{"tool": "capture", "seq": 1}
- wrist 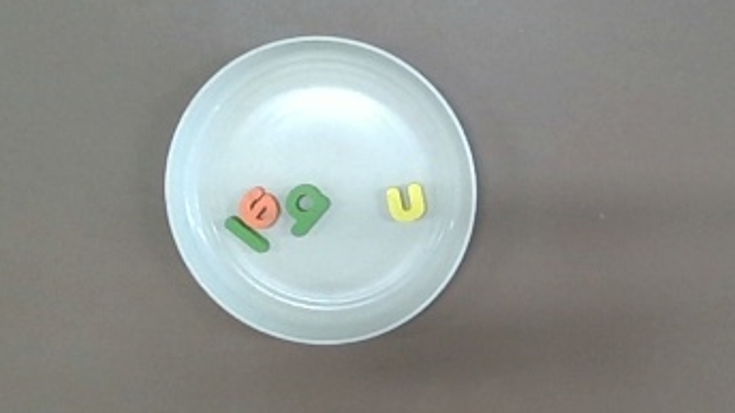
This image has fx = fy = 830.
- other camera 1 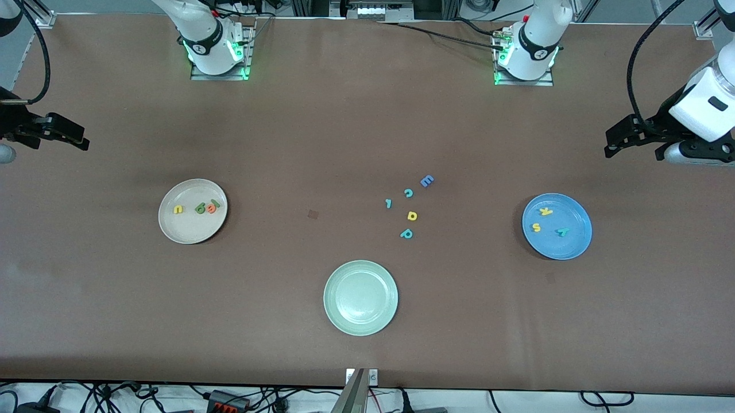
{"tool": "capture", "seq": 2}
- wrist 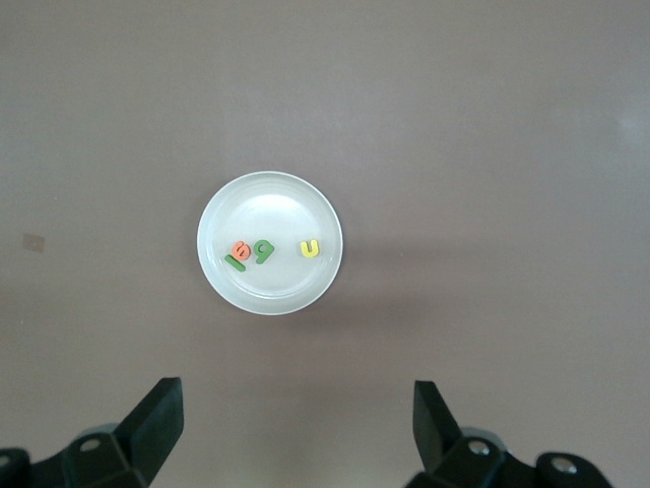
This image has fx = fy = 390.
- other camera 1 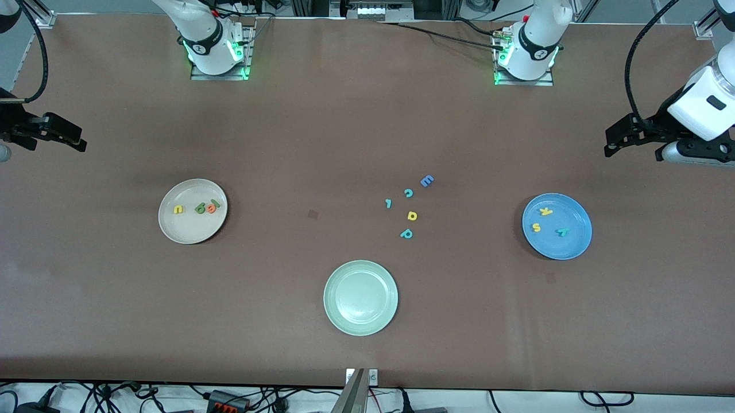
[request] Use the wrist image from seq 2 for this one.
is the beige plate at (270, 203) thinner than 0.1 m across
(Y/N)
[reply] N
